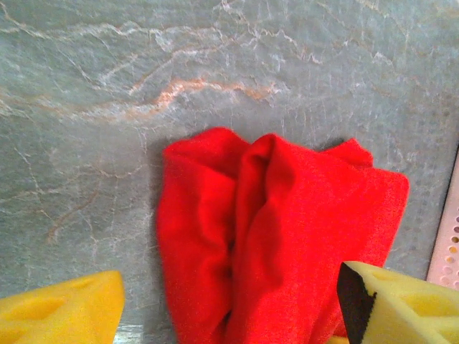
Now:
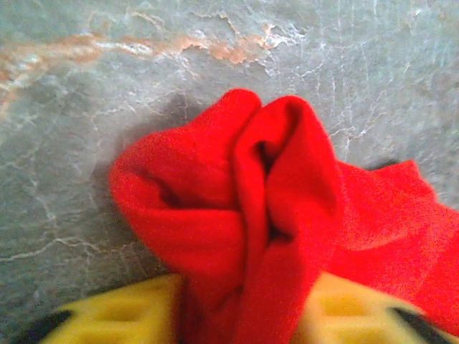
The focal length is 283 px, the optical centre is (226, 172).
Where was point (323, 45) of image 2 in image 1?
[299, 96]
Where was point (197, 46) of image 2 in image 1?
[240, 89]
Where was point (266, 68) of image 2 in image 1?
[269, 103]
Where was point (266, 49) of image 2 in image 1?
[270, 94]
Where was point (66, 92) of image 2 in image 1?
[188, 100]
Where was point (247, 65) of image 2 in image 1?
[261, 100]
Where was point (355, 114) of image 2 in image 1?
[317, 136]
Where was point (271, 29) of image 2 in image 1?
[273, 85]
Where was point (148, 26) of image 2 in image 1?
[221, 78]
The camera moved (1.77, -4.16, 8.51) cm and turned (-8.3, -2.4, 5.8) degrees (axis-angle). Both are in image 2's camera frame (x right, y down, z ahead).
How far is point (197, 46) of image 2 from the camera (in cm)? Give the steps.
Match in image 1: (240, 89)
Lens distortion: small
With the camera's turn undone = (240, 89) rotated by (8.3, 2.4, -5.8) degrees = (242, 40)
Shift in x = 242 - 197 = 45 px
Pixels from centre = 242 - 226 = 16 px
Depth = (focal length * move right - pixels from centre * move ahead) / shift = (283 * 1.77 - 16 * 8.51) / 45 = (500.91 - 136.16) / 45 = 364.75 / 45 = 8.1 cm
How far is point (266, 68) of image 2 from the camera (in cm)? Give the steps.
Match in image 1: (269, 103)
Lens distortion: small
With the camera's turn undone = (269, 103) rotated by (8.3, 2.4, -5.8) degrees = (274, 52)
Shift in y = 52 - 68 = -16 px
Pixels from centre = 52 - 172 = -120 px
Depth = (focal length * move down - pixels from centre * move ahead) / shift = (283 * (-4.16) - (-120) * 8.51) / (-16) = (-1177.28 - (-1021.2)) / (-16) = -156.08 / (-16) = 9.8 cm
